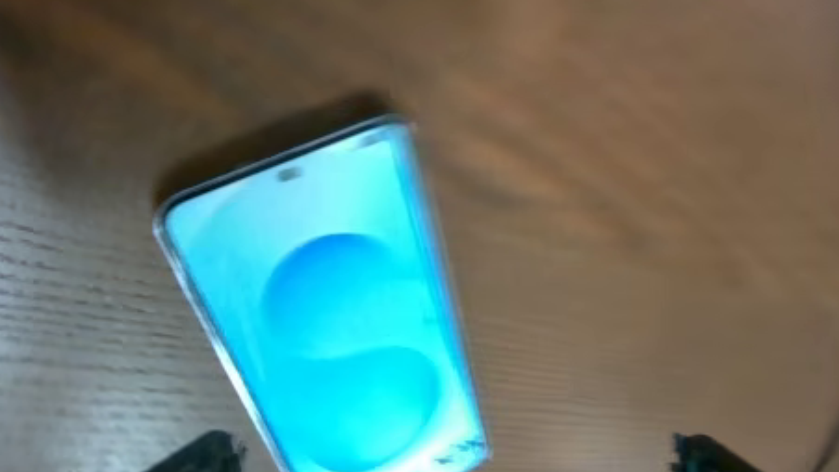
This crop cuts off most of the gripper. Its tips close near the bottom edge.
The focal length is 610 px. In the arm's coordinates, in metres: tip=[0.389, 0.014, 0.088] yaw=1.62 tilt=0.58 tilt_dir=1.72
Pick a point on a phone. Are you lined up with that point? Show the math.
Phone: pixel (297, 238)
Spot straight below the gripper: (271, 268)
Offset right in the picture ≈ 0.008 m
Offset up in the picture ≈ 0.008 m
Picture right, in the arm's axes = (cos(yaw), sin(yaw)) = (cos(1.62), sin(1.62)) = (-0.049, 0.999)
Picture up, in the arm's axes = (-sin(yaw), cos(yaw)) = (-0.999, -0.049)
Move = offset right × picture right + offset up × picture up = 0.008 × (-0.049, 0.999) + 0.008 × (-0.999, -0.049) = (-0.008, 0.008) m
Goal = tip + move = (0.389, 0.014) + (-0.008, 0.008) = (0.381, 0.022) m
Length of the move = √((-0.008)² + 0.008²) = 0.011 m
Lined up (within 0.02 m)? 0.011 < 0.02, so yes
